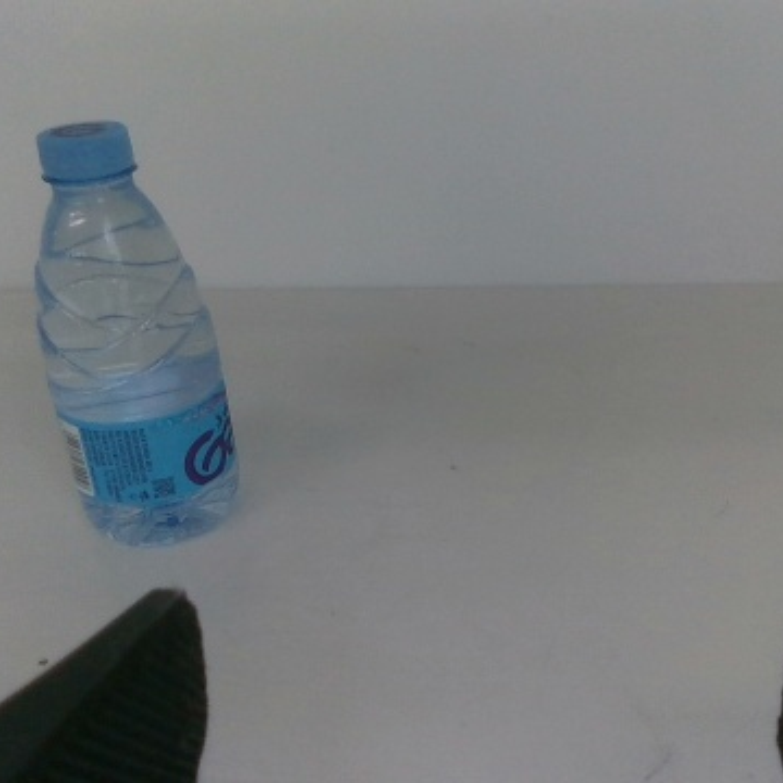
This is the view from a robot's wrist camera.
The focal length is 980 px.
Q: Does the width of the bottle exceed 30 mm?
A: yes
